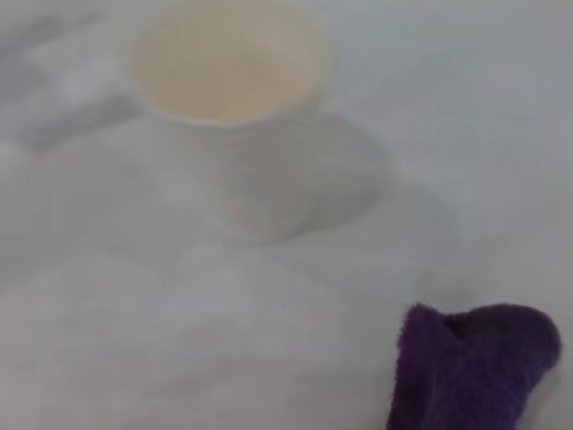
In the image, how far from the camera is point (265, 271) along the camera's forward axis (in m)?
0.230

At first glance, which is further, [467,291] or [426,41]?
[426,41]

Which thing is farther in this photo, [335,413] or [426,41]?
[426,41]

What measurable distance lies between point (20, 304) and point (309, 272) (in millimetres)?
108

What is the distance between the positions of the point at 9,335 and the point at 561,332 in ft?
0.639

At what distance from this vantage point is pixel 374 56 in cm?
29.9

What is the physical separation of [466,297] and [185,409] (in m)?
0.106

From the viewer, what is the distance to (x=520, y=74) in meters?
0.286

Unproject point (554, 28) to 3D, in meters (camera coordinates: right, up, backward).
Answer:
(0.134, 0.093, -0.305)

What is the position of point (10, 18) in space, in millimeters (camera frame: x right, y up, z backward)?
(-149, 106, -334)

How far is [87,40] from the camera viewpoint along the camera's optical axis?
0.319 metres

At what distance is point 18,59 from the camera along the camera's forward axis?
1.026 ft

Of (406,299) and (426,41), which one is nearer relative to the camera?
(406,299)

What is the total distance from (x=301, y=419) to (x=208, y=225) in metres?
0.086

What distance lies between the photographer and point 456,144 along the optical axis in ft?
0.861

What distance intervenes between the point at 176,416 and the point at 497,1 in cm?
26.0

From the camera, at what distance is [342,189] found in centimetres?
25.1

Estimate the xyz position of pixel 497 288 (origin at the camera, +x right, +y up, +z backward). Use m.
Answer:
(0.077, -0.027, -0.221)

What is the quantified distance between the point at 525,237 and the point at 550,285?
0.85 inches

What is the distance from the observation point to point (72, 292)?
0.755ft

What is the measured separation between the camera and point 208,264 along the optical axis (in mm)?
234
